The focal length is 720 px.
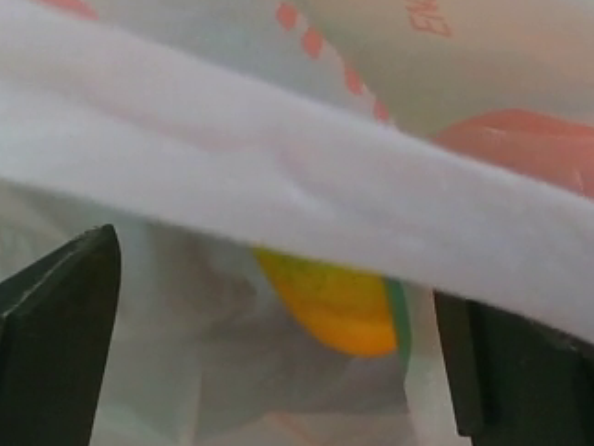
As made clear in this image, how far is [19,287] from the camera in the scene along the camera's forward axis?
11.1 centimetres

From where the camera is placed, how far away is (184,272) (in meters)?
0.19

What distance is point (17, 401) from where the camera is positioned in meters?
0.10

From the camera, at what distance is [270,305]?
19.6cm

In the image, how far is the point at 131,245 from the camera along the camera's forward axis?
0.608 ft

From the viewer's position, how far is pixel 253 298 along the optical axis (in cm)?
19.6

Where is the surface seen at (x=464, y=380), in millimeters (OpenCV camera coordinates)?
(31, 29, 136)

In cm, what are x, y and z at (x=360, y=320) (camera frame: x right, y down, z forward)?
(1.4, 2.2, 16.4)

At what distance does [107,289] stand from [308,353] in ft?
0.23

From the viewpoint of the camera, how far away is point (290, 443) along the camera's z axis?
197 mm

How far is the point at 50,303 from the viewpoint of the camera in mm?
109

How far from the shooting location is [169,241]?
18.8 cm

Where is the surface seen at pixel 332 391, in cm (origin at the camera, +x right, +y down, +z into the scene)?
(0.9, 4.5, 19.6)

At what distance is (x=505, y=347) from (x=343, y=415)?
91mm
